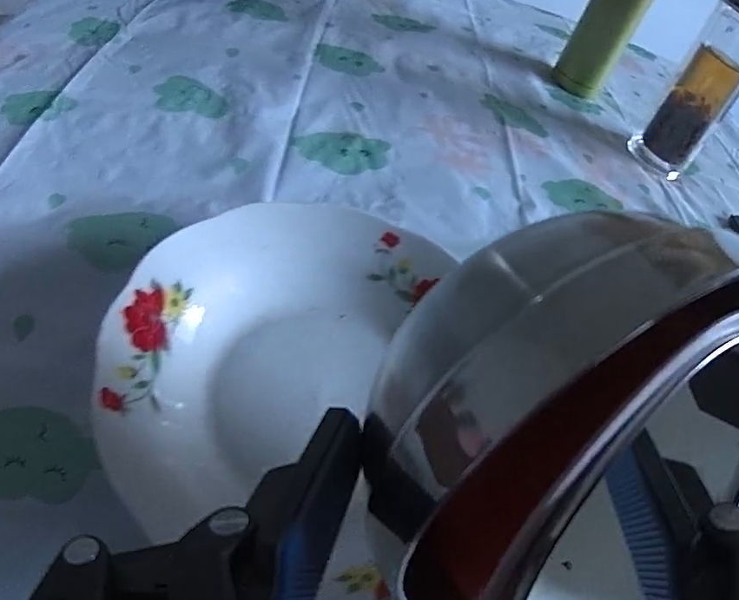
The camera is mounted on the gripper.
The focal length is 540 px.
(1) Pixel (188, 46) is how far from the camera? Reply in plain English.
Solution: From the viewpoint of this photo, pixel (188, 46) is 15.5 inches away.
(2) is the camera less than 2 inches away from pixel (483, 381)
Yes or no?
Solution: no
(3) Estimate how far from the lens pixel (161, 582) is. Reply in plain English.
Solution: Looking through the camera, pixel (161, 582) is about 2.8 inches away.
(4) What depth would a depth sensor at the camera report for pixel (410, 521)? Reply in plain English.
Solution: By my estimate, pixel (410, 521) is 3.3 inches from the camera.
